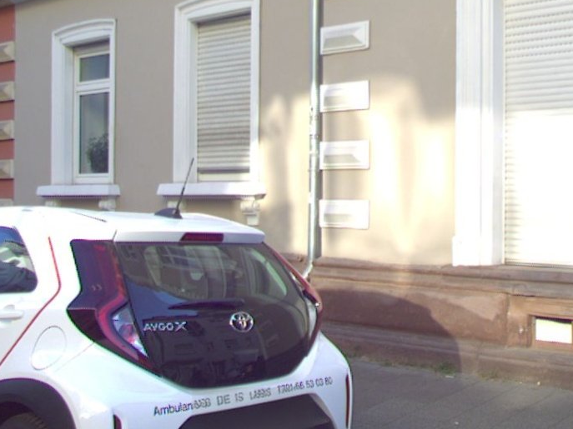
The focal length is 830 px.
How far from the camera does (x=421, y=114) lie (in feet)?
23.3

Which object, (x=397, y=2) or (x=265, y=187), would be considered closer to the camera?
(x=397, y=2)

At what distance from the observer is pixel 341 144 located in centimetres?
763

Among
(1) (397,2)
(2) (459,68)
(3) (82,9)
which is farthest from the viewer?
(3) (82,9)

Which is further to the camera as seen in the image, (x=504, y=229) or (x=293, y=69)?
(x=293, y=69)

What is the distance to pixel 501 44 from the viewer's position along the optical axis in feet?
22.3

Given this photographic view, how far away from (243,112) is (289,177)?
3.42 feet

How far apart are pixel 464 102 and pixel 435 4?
0.87 metres

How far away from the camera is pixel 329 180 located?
7792 millimetres

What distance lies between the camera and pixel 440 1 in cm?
693

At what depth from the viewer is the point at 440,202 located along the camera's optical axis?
6987mm

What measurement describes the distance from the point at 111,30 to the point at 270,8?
2.60 m

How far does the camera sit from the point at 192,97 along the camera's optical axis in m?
9.41

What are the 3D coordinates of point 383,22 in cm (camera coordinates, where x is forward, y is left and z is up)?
(732, -87, 166)

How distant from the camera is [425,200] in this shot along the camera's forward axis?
7085 mm

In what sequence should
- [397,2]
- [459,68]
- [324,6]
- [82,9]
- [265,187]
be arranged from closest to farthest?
[459,68] → [397,2] → [324,6] → [265,187] → [82,9]

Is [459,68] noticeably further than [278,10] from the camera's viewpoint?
No

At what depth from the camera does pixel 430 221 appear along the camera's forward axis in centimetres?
704

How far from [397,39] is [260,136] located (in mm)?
1952

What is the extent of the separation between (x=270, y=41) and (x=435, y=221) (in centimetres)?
273

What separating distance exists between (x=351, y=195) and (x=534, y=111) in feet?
5.97

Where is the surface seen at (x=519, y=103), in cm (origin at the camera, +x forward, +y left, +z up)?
(678, -193, 89)

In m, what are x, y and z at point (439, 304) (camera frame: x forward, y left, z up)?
(6.86, -1.27, -0.72)
